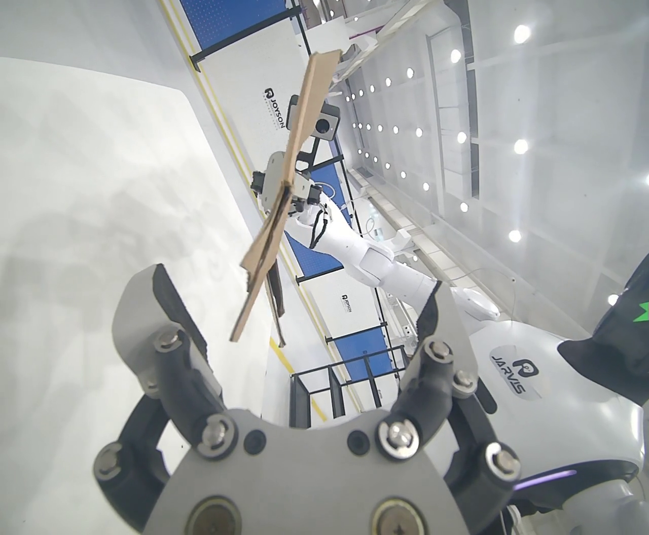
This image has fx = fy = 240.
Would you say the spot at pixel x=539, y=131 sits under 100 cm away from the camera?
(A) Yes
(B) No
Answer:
(B)
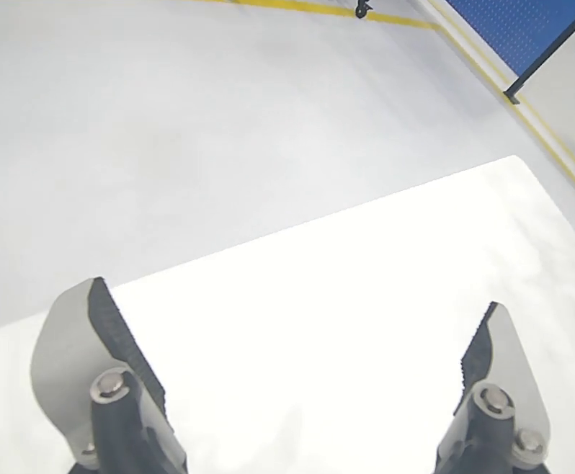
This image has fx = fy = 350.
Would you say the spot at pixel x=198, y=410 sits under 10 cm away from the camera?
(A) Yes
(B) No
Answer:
(B)
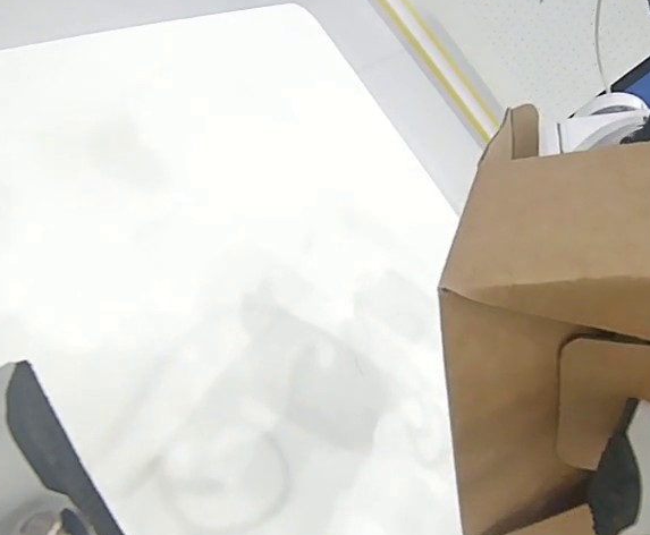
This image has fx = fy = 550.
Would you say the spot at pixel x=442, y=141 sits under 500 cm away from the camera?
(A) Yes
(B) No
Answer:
(A)
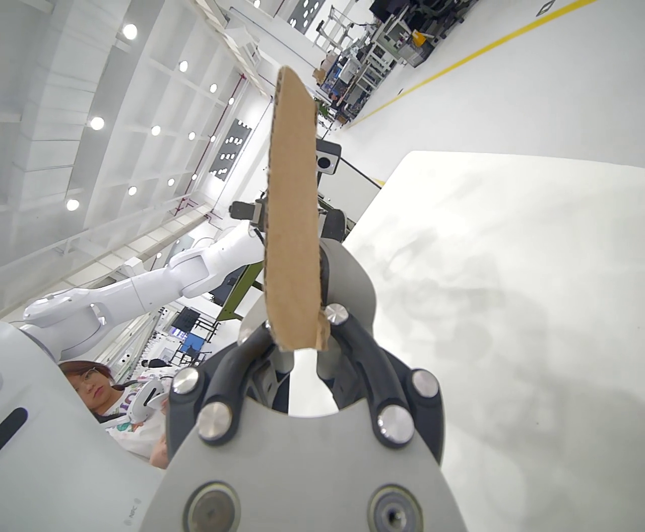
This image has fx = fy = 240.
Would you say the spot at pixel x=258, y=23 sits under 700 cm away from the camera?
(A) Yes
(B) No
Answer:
(A)
